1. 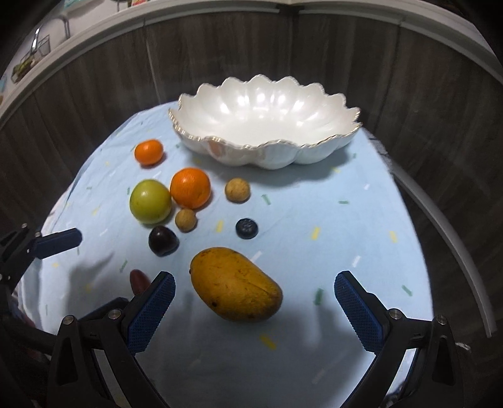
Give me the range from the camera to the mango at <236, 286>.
12.6 centimetres.
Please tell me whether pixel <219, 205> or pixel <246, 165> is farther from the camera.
Pixel <246, 165>.
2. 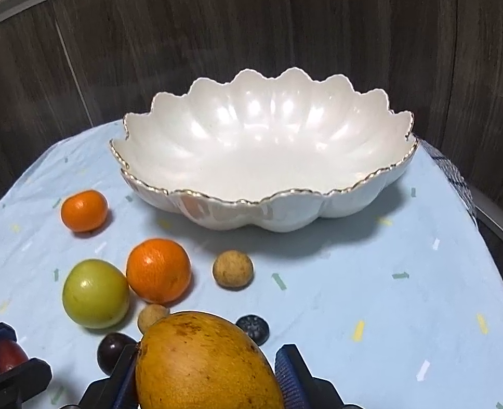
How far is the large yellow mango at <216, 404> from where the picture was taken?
8.0 centimetres.
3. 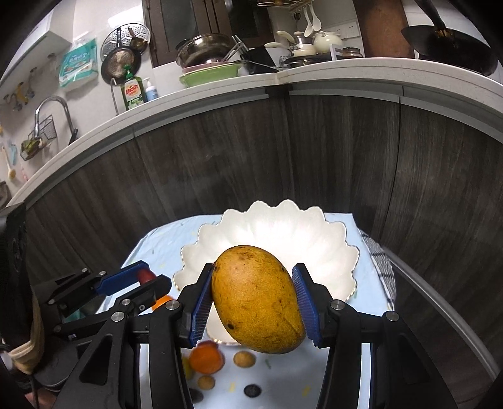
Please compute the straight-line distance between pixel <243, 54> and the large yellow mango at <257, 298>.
111.6 centimetres.
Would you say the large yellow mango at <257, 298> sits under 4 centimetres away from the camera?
No.
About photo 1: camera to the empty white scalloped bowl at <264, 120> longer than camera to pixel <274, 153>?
Yes.
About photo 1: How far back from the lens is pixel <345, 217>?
19.5 centimetres.
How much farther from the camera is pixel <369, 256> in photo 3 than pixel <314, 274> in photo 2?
8.0 centimetres.
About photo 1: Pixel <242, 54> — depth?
43.6 centimetres.
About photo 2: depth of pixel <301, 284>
21.6 centimetres.
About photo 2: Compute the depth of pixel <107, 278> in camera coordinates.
18.6 centimetres.
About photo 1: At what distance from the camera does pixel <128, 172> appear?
25.6 centimetres.
